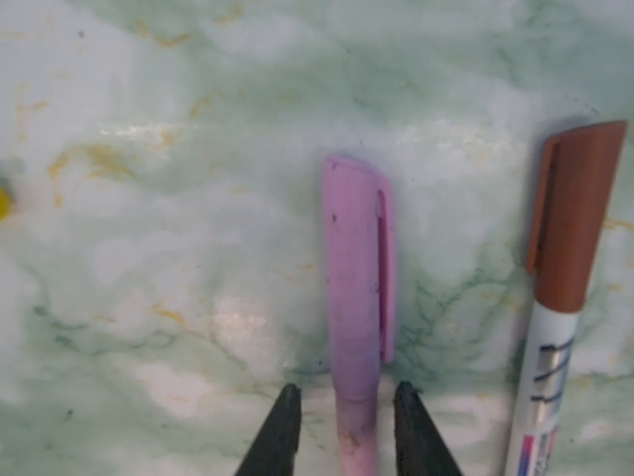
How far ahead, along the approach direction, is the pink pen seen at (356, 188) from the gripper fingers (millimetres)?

Approx. 5 millimetres

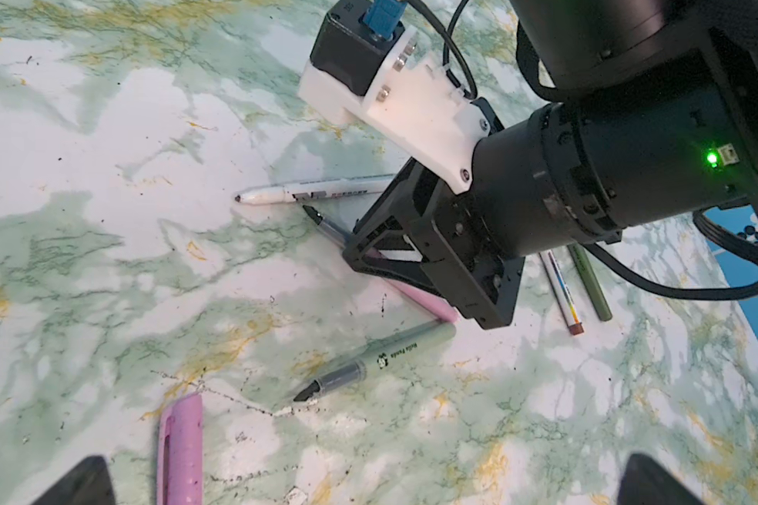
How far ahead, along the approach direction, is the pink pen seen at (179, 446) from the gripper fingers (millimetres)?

Approx. 82 millimetres

